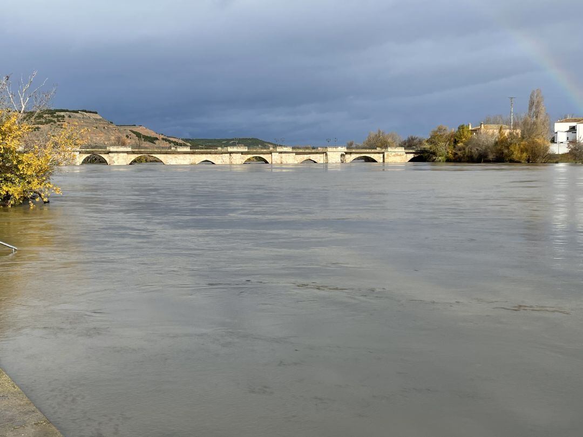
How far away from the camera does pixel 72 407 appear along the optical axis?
15.9ft

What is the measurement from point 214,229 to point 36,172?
10.1 m

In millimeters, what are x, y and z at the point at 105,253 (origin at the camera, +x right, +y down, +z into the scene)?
(-3924, 735, 12617)

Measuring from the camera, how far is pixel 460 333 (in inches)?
267

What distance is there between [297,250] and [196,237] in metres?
3.49

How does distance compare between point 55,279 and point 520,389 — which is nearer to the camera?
point 520,389

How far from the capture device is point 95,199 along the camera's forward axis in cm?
2978

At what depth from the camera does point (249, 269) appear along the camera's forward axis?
35.3ft

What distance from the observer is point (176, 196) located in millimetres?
32688

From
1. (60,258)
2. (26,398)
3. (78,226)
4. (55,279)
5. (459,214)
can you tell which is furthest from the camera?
(459,214)

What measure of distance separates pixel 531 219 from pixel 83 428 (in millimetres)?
17166

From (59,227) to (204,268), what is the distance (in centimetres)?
834

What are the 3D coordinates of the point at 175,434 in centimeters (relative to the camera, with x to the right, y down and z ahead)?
(-86, 159, 440)

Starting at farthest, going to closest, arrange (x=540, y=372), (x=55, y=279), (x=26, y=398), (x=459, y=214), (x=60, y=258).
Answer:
(x=459, y=214) → (x=60, y=258) → (x=55, y=279) → (x=540, y=372) → (x=26, y=398)

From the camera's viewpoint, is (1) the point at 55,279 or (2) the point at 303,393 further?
(1) the point at 55,279

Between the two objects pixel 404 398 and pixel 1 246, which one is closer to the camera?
pixel 404 398

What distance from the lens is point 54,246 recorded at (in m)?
13.8

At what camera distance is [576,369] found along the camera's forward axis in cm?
567

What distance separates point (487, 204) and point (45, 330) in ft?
70.2

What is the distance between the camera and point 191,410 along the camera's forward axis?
4.80 m

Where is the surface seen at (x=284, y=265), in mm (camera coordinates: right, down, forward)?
(-137, 876, 11211)

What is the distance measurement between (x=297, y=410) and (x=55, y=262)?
8176 millimetres

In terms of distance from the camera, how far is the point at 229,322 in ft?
23.8
